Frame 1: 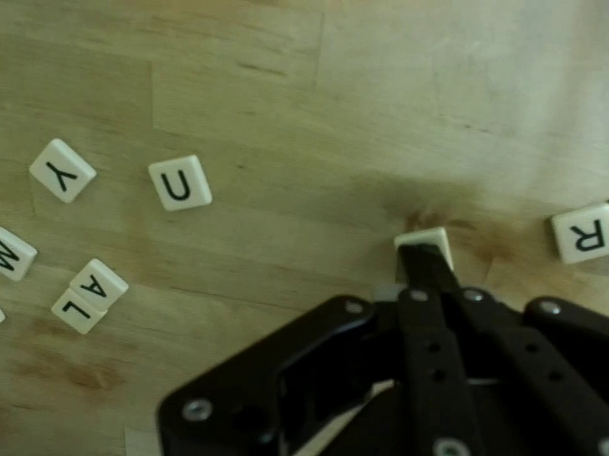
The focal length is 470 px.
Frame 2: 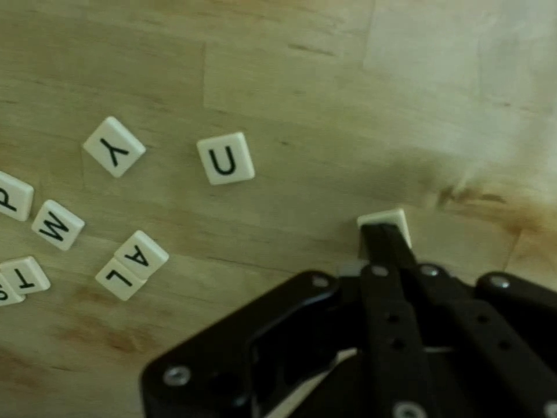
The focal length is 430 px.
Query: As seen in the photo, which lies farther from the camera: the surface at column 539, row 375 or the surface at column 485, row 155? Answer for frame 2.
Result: The surface at column 485, row 155 is farther.
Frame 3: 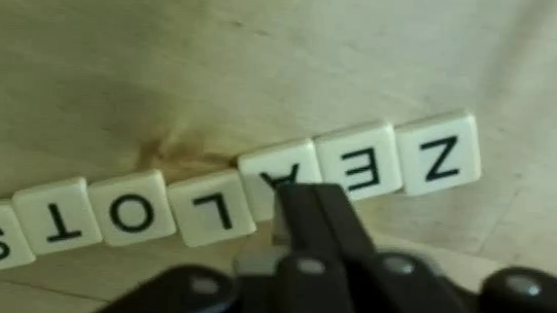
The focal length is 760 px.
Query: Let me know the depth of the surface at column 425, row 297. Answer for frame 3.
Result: 122 millimeters.
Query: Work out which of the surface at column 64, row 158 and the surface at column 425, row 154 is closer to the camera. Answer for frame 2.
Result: Should be the surface at column 425, row 154.
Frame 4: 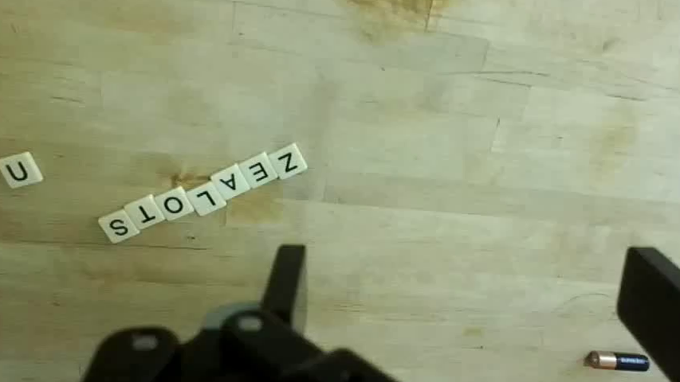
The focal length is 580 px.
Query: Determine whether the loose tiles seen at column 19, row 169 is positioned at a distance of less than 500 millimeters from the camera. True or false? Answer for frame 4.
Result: True
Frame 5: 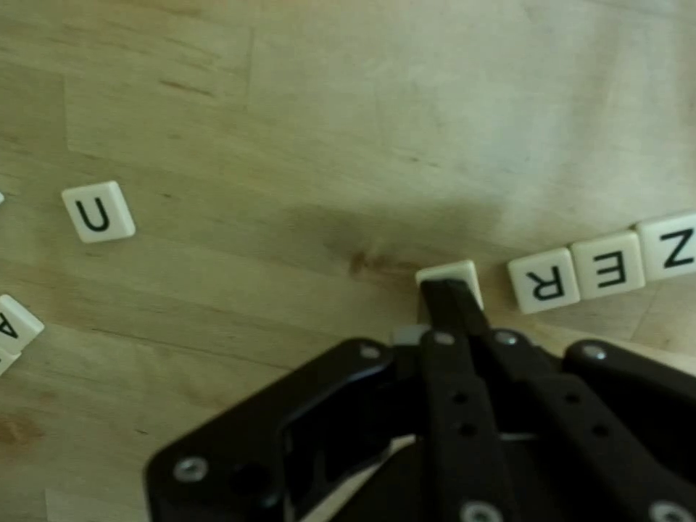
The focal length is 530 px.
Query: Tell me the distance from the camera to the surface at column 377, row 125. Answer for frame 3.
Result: Roughly 187 millimeters from the viewpoint.
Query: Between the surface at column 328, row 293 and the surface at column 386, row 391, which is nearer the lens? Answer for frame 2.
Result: That would be the surface at column 386, row 391.
